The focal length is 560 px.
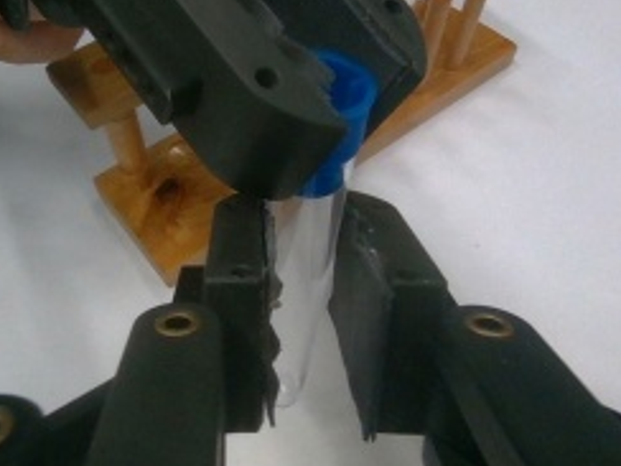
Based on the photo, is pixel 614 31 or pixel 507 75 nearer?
pixel 507 75

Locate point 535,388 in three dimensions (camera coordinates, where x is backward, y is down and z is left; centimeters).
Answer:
(-6.3, 1.6, -2.4)

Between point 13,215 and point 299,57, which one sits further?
point 13,215

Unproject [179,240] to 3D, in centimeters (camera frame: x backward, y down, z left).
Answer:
(-23.9, 0.3, 5.8)

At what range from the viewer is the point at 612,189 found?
0.940ft

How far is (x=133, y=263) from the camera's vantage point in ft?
0.81

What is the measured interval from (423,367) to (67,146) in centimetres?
26.2

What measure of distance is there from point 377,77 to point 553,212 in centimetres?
22.3

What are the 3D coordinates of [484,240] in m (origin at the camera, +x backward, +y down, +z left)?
(-0.266, 0.003, -0.079)

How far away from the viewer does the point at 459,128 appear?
12.07 inches

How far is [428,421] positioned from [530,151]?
24.7 centimetres

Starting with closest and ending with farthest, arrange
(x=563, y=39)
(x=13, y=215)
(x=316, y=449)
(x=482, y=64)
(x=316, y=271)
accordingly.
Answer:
(x=316, y=271) → (x=316, y=449) → (x=13, y=215) → (x=482, y=64) → (x=563, y=39)

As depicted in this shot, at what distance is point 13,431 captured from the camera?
0.176ft

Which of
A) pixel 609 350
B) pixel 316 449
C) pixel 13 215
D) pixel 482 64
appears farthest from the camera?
pixel 482 64

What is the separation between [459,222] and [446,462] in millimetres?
206

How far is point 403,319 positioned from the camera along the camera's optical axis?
0.08m

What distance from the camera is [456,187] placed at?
0.927 ft

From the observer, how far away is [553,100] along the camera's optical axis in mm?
322

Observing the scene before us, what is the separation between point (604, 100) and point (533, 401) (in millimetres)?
311

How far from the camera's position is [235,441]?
20.8 cm

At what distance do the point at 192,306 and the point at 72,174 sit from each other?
0.23 metres

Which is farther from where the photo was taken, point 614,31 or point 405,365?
point 614,31

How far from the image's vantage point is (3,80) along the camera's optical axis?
31.4 centimetres
